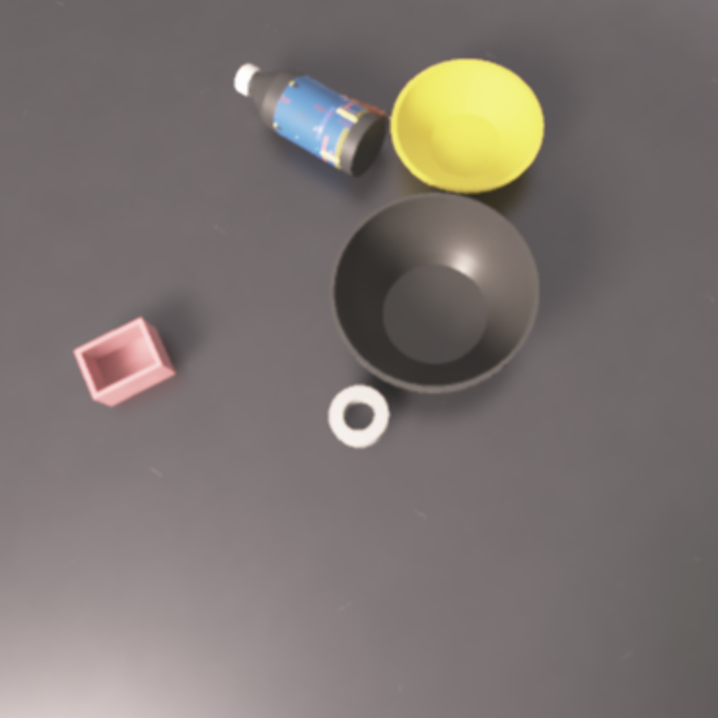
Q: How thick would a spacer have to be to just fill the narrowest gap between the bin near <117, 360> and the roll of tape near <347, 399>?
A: 0.17 metres
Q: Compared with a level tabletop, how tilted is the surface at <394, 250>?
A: 53°
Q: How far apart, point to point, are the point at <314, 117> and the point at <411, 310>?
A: 0.22 metres
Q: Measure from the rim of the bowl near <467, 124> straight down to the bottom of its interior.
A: 0.04 metres
